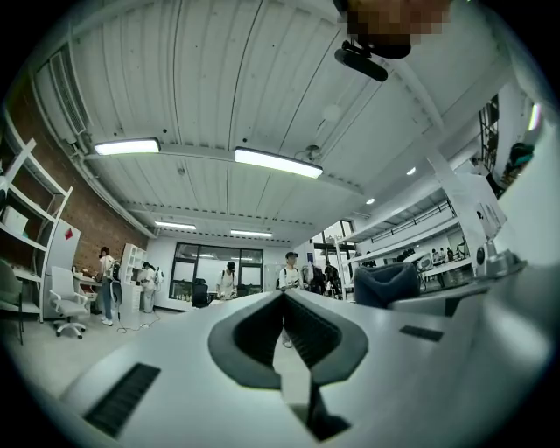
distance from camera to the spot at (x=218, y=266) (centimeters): 452.7
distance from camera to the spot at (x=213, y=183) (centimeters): 234.9
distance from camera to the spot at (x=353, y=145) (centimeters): 168.4
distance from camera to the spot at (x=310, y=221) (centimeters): 404.4
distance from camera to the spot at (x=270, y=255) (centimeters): 529.3
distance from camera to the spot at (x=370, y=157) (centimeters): 185.9
